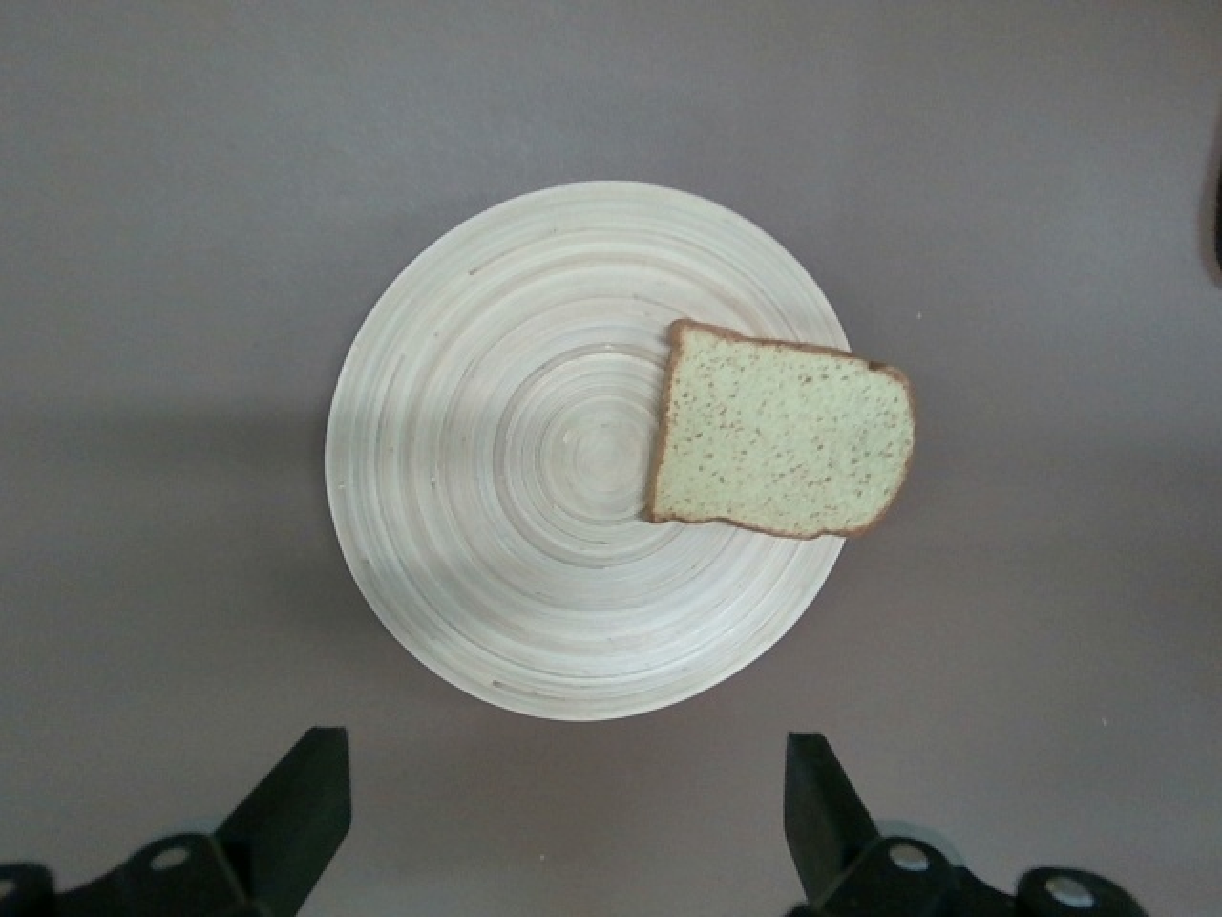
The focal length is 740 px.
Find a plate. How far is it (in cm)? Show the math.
Location: (493, 421)
Edges: (577, 719), (592, 185)
Apparent span = sqrt((592 - 577)**2 + (719 - 185)**2) = 534 px
Real span ~ 29.6 cm
Distance from the camera = focal length * real span / apparent span = 740 * 29.6 / 534 = 41.0 cm
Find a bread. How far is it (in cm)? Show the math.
Location: (787, 440)
Edges: (664, 419), (911, 454)
Apparent span = sqrt((911 - 664)**2 + (454 - 419)**2) = 249 px
Real span ~ 14.0 cm
Distance from the camera = focal length * real span / apparent span = 740 * 14.0 / 249 = 41.6 cm
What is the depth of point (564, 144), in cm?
39.5
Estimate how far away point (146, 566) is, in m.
0.390
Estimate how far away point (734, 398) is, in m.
0.408
